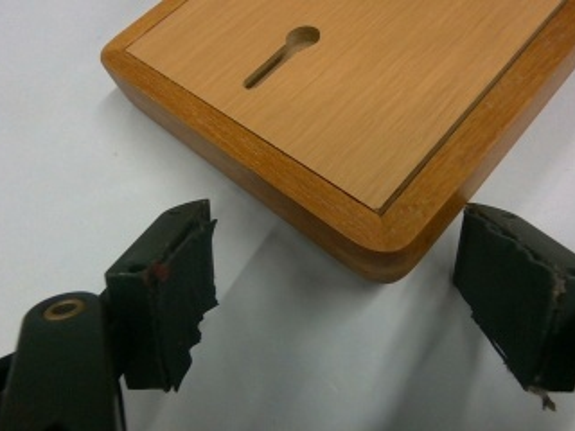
The z-distance from the camera to the board at (x=351, y=117) is 100 millimeters.
In camera coordinates, pixel (x=26, y=88) has a depth of 162 millimeters.
The camera is separated from pixel (x=363, y=401) by 95 millimeters.
